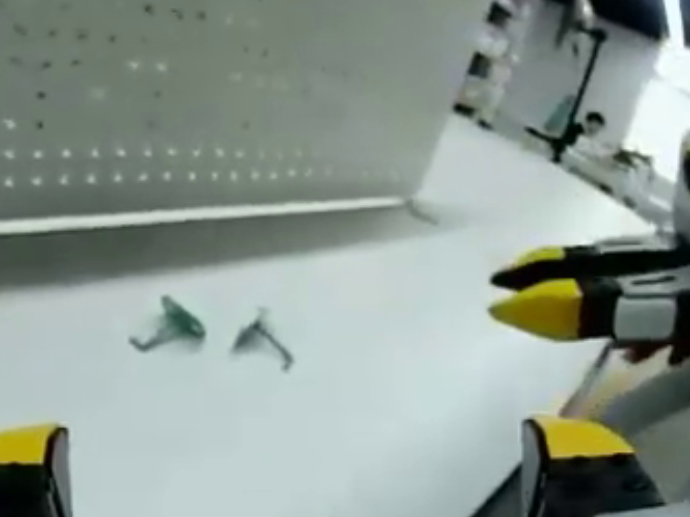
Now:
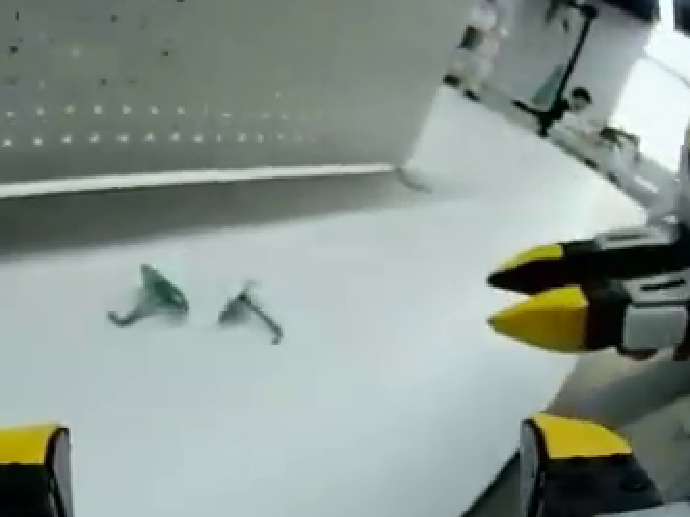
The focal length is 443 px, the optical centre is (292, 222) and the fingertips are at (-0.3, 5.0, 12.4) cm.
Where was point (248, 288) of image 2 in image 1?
[261, 316]
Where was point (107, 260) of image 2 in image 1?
[127, 290]
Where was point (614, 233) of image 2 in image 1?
[613, 240]
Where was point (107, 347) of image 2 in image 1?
[124, 372]
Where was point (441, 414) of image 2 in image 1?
[446, 432]
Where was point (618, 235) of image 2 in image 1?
[617, 242]
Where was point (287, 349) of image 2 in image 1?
[298, 375]
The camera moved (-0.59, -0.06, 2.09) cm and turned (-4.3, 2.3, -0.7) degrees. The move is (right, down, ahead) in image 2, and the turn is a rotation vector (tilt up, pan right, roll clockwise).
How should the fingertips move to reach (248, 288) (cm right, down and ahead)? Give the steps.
Match in image 1: (261, 316)
Lens distortion: small
With the camera's turn undone = (261, 316) rotated by (4.3, -2.3, 0.7) degrees = (243, 282)
Parallax in y = 282 - 288 = -6 px, too small to triangulate
Estimated depth: about 32.4 cm
Right of the camera = (x - centre x) * depth / focal length = (248 - 292) * 32.4 / 443 = -3.2 cm
Down from the camera = (y - centre y) * depth / focal length = (288 - 222) * 32.4 / 443 = 4.8 cm
Offset = (right, down, depth) - fingertips = (-3.2, 4.8, 32.4) - (-0.3, 5.0, 12.4) = (-2.9, -0.2, 20.0) cm
Between the fingers? no
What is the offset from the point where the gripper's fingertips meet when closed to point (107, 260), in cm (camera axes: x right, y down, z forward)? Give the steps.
Match in image 1: (127, 290)
Lens distortion: small
With the camera's turn undone = (127, 290) rotated by (4.3, -2.3, 0.7) degrees = (107, 255)
Parallax in y = 255 - 260 = -5 px, too small to triangulate
Estimated depth: about 30.3 cm
Right of the camera: about -13.5 cm
Down from the camera: about 2.8 cm
Offset = (right, down, depth) - fingertips = (-13.5, 2.8, 30.3) - (-0.3, 5.0, 12.4) = (-13.2, -2.2, 17.9) cm
Between the fingers? no
